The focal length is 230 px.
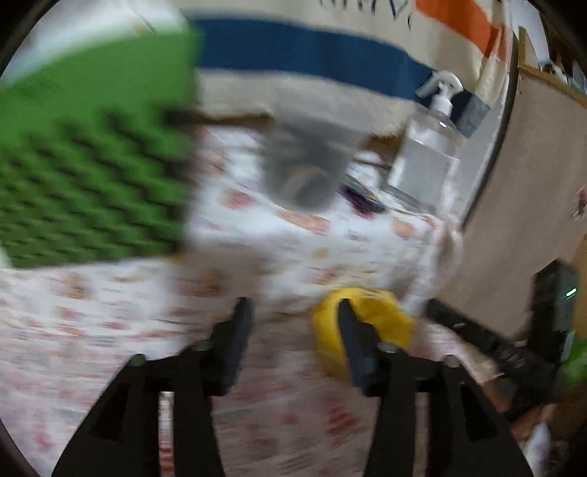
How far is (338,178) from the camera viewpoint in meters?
0.195

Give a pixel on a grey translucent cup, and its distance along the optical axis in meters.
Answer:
(308, 165), 0.178 meters

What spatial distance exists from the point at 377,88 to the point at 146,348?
0.383 metres

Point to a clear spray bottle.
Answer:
[429, 146]

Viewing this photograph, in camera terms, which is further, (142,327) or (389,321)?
(389,321)

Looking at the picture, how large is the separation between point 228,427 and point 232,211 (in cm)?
19.9

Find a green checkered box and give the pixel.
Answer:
(91,165)

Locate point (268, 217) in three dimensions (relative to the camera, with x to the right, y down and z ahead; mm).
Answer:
(-19, -22, 180)

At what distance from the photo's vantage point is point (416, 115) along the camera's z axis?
23.0cm

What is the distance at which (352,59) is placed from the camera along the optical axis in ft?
0.559

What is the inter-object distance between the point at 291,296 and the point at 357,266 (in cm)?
8.1

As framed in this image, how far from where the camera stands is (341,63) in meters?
0.177

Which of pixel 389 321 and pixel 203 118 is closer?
pixel 203 118

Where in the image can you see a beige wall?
(520, 206)

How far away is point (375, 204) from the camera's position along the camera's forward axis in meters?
0.233

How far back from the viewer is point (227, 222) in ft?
0.542

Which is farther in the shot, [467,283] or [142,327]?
[467,283]

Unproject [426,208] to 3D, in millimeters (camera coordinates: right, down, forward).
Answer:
(193, -52, 281)

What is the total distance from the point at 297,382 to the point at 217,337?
16.7cm

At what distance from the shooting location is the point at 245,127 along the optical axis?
22.6 centimetres

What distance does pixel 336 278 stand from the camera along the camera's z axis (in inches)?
10.21
